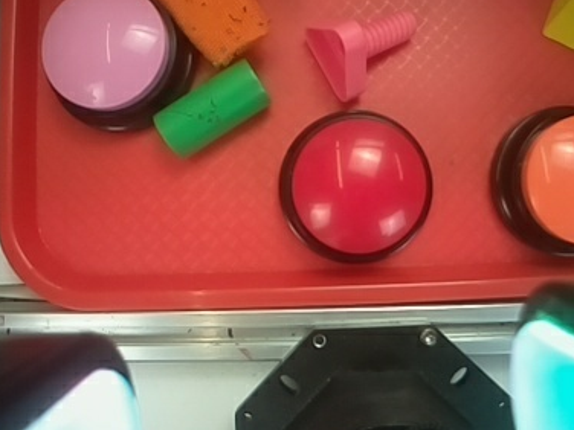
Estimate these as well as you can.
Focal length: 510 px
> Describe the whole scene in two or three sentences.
A red tray with a textured surface holds three round push buttons with black bases, one pinkish purple, one red and one orange. Near them are a green cylinder, an orange block with dark specks, a pink screw-like piece and part of a yellow block. Dark gripper parts show along the bottom edge of the view, below a metal rail.
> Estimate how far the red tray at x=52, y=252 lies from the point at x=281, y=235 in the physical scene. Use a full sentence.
The point at x=281, y=235 and the red tray at x=52, y=252 sit about 14.0 centimeters from each other.
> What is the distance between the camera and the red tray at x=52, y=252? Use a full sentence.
The camera sees the red tray at x=52, y=252 at a depth of 31.6 centimeters.
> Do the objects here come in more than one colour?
Yes, several colours.
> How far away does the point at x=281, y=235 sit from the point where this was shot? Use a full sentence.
From where the picture was taken, the point at x=281, y=235 is about 30.5 centimeters away.
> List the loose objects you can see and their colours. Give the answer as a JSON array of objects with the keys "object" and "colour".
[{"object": "push button", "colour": "pinkish purple"}, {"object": "push button", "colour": "red"}, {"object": "push button", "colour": "orange"}, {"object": "cylinder", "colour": "green"}, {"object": "block", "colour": "orange"}, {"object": "screw-like piece", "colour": "pink"}, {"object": "block", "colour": "yellow"}]
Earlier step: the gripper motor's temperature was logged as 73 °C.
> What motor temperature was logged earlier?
73 °C
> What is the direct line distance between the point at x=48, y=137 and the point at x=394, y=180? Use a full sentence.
The point at x=48, y=137 and the point at x=394, y=180 sit about 21.3 centimeters from each other.
